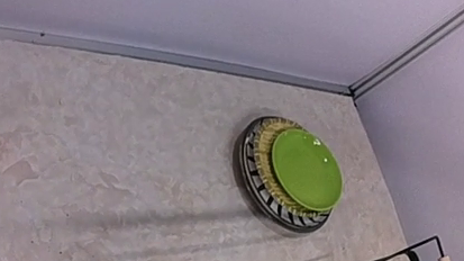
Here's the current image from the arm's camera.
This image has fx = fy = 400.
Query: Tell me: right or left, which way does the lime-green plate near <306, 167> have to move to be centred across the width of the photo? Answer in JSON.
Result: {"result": "left"}
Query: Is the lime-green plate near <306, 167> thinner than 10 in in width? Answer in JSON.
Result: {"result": true}
